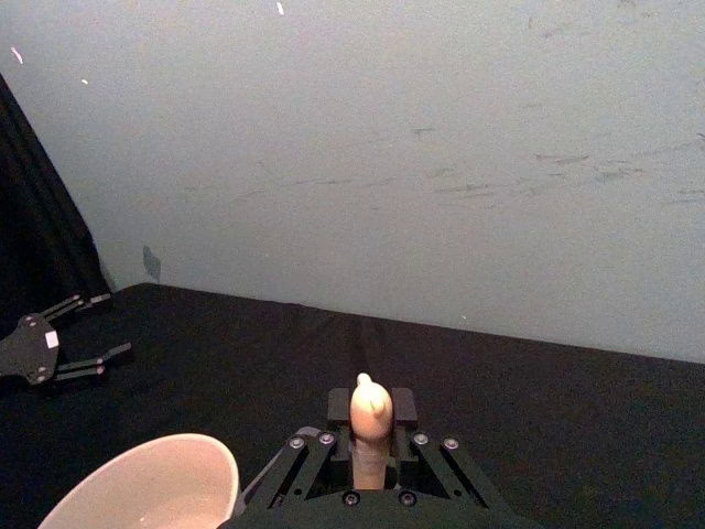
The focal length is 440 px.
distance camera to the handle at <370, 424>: 146 millimeters.
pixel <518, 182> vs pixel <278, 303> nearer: Pixel <518, 182>.
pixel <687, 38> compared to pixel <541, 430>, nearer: Pixel <687, 38>.
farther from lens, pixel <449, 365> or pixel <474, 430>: Pixel <449, 365>.
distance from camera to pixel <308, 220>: 545 millimeters.
